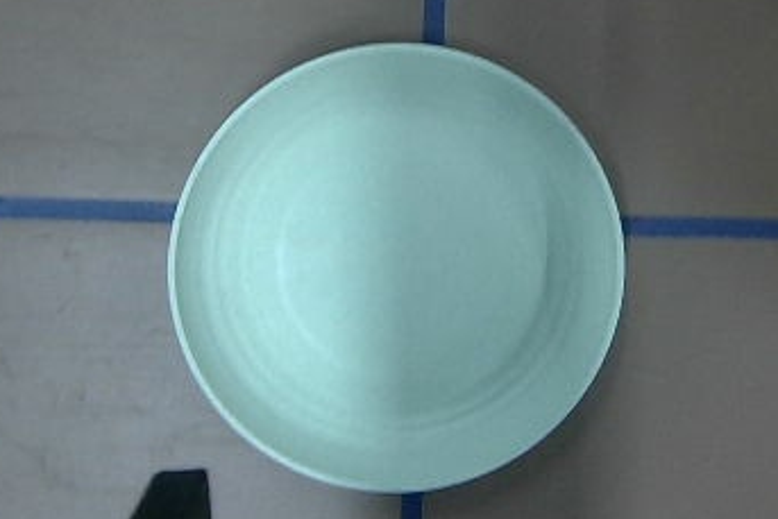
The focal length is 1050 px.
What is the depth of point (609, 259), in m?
0.474
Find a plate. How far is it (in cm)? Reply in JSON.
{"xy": [400, 241], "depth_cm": 48.5}
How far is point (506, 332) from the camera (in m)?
0.491
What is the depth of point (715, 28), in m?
0.494
